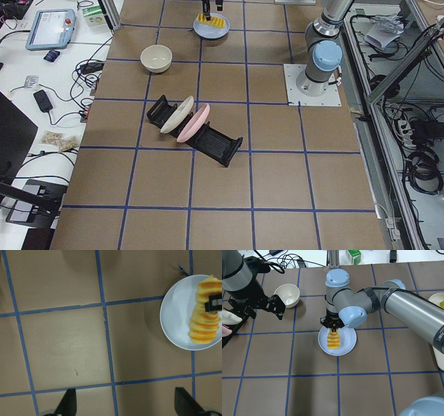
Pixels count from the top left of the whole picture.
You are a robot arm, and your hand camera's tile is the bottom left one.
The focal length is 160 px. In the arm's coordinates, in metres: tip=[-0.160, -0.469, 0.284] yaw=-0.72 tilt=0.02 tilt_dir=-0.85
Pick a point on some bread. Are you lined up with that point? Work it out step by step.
Bread: pixel (204, 315)
Where the gripper would land: (114, 341)
Offset right in the image ~ 0.196 m
Offset up in the image ~ 0.069 m
Image right, in the arm's axes = (cos(yaw), sin(yaw)) = (cos(-0.72), sin(-0.72)) = (0.752, -0.659)
Image up, in the arm's axes = (-sin(yaw), cos(yaw)) = (0.659, 0.752)
Move = offset right * image right + offset up * image up = 0.196 * (0.752, -0.659) + 0.069 * (0.659, 0.752) = (0.193, -0.077) m
New position = tip + move = (-0.160, -0.469) + (0.193, -0.077) = (0.033, -0.546) m
Length of the move = sqrt(0.193**2 + (-0.077)**2) = 0.208 m
Lined up (within 0.02 m)? 0.208 >= 0.02, so no
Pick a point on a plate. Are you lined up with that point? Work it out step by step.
Plate: pixel (176, 318)
Where the gripper would land: (114, 341)
Offset right in the image ~ 0.175 m
Offset up in the image ~ 0.060 m
Image right, in the arm's axes = (cos(yaw), sin(yaw)) = (cos(-0.72), sin(-0.72)) = (0.752, -0.659)
Image up, in the arm's axes = (-sin(yaw), cos(yaw)) = (0.659, 0.752)
Move = offset right * image right + offset up * image up = 0.175 * (0.752, -0.659) + 0.060 * (0.659, 0.752) = (0.171, -0.070) m
New position = tip + move = (-0.160, -0.469) + (0.171, -0.070) = (0.011, -0.539) m
Length of the move = sqrt(0.171**2 + (-0.070)**2) = 0.185 m
Lined up (within 0.02 m)? 0.185 >= 0.02, so no
